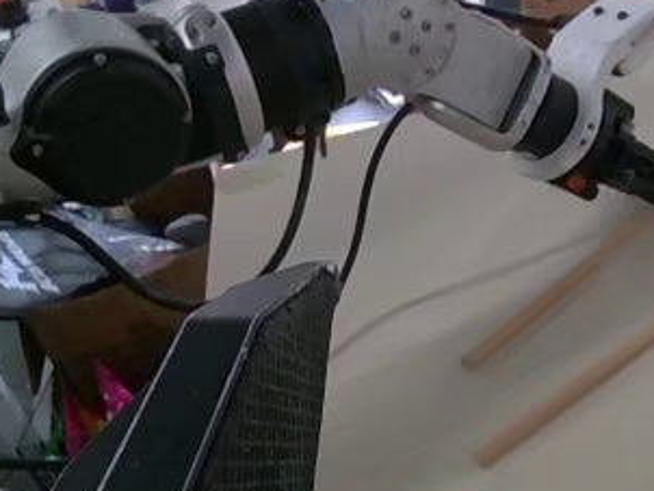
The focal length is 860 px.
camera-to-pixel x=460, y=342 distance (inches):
18
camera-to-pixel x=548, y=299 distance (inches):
18
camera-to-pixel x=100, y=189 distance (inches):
13
